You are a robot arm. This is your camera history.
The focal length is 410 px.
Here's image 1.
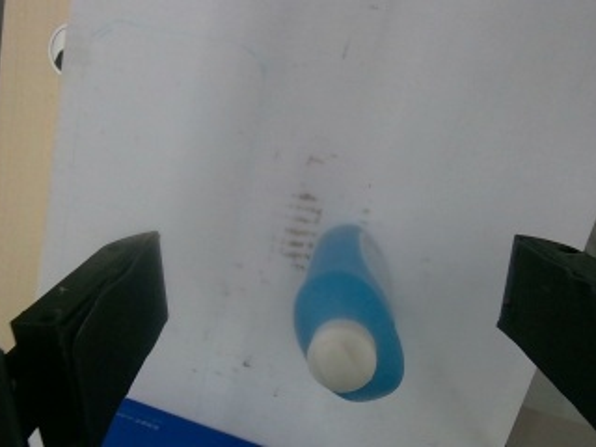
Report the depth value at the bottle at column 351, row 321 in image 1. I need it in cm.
19.5 cm
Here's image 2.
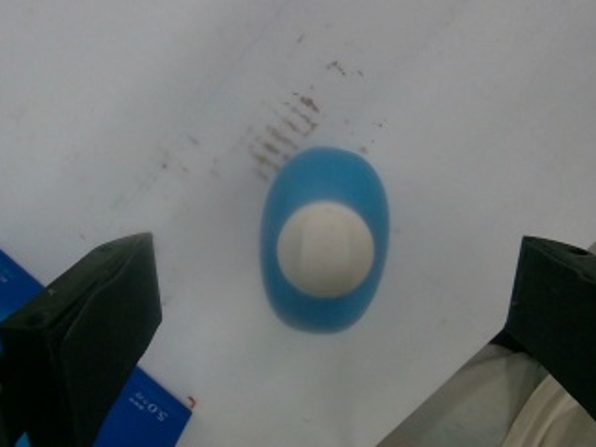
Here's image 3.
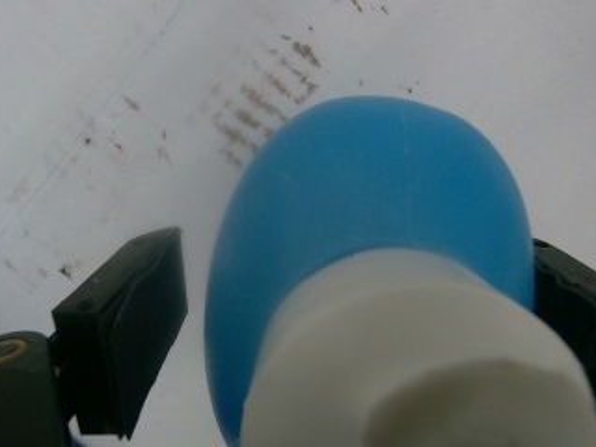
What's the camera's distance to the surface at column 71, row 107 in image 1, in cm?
39.1 cm
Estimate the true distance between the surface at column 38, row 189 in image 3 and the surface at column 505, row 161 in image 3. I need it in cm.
25.4 cm
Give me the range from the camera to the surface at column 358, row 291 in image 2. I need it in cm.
14.6 cm
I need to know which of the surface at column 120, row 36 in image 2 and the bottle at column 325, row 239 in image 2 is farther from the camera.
the surface at column 120, row 36 in image 2
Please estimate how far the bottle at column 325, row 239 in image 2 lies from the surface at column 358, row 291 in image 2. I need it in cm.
2.9 cm
